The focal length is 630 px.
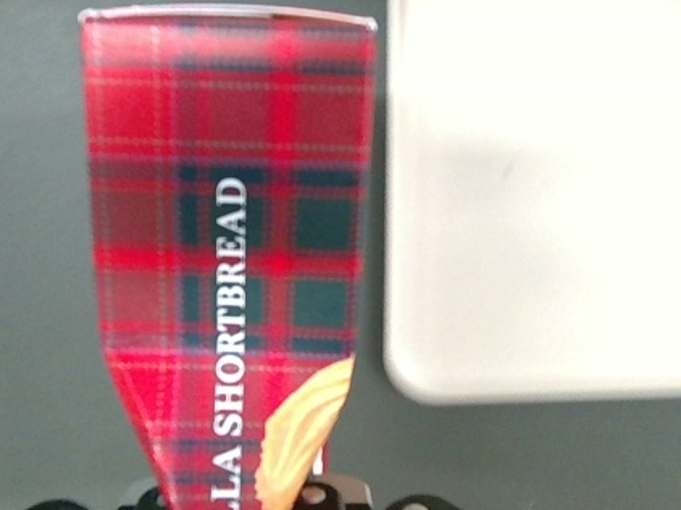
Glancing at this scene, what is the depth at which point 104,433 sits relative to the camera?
385 millimetres

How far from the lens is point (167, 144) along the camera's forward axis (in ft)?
0.269

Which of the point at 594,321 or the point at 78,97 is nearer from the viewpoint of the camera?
the point at 78,97

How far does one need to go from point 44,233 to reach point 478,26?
26.6 cm

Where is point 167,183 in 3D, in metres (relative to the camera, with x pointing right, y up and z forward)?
(-0.024, 0.010, 0.083)

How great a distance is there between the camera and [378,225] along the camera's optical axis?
36.0 cm

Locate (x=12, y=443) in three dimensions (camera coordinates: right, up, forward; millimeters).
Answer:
(-207, -119, 382)

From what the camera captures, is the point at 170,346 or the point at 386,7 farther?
the point at 386,7

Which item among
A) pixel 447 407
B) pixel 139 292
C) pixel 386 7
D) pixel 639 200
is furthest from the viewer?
pixel 447 407

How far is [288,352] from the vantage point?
0.091m

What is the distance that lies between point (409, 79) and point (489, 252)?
0.110 m

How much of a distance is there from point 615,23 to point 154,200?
1.079 feet

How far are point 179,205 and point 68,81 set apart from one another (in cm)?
28.4

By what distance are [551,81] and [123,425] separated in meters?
0.323

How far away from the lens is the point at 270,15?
7.9 cm

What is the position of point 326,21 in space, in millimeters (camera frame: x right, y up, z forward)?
(-2, 30, 81)

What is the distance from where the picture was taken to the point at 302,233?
87mm

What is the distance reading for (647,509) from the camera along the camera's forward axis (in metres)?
0.432

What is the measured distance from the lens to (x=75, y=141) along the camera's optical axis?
33.4 centimetres

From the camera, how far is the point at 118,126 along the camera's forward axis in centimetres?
8.2

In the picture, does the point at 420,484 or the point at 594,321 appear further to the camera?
the point at 420,484

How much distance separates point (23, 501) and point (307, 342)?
1.286ft

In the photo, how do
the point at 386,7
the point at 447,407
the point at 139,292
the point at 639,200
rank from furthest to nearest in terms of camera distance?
the point at 447,407, the point at 639,200, the point at 386,7, the point at 139,292
